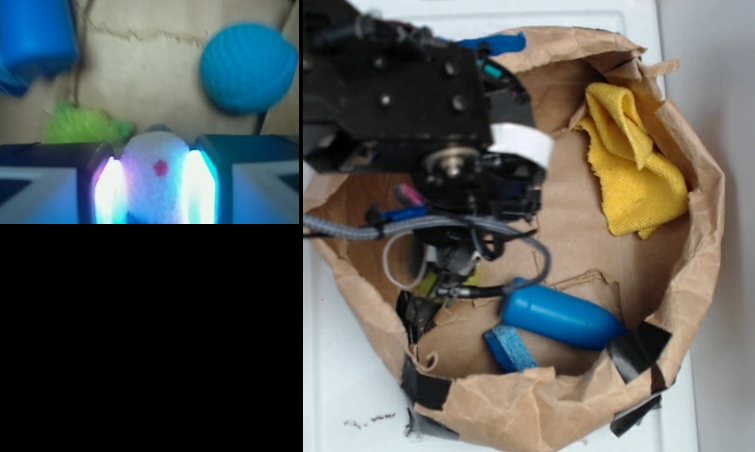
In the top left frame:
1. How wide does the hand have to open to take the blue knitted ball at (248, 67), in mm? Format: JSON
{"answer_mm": 38}
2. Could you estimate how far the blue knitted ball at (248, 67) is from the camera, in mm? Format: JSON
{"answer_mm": 78}
